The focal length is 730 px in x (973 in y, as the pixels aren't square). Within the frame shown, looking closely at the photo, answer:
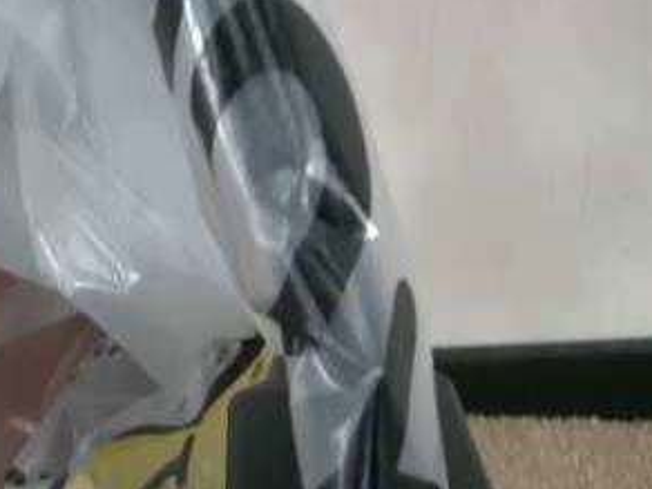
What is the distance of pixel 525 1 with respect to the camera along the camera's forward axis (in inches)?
16.95

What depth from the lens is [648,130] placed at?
0.430 meters

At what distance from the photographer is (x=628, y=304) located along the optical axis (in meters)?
0.481

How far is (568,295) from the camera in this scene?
1.640 ft

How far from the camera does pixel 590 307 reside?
49.6cm

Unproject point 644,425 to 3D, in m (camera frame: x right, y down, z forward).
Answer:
(0.211, 0.092, 0.500)

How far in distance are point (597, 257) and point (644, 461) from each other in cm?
10.4

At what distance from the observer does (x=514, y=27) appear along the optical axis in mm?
441

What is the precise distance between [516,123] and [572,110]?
0.033 metres

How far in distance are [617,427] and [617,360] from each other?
0.038 metres

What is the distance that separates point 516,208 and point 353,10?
0.143 meters

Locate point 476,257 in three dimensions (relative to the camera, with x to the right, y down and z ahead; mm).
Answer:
(104, 8, 522)

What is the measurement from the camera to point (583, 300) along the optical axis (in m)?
0.496

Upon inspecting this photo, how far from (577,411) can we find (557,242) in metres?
0.103

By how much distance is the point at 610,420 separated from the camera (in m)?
0.514

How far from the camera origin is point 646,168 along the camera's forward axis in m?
0.440

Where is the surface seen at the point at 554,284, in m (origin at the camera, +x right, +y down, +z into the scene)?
(0.151, 0.022, 0.501)

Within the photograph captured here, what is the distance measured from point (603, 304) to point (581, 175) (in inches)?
2.84
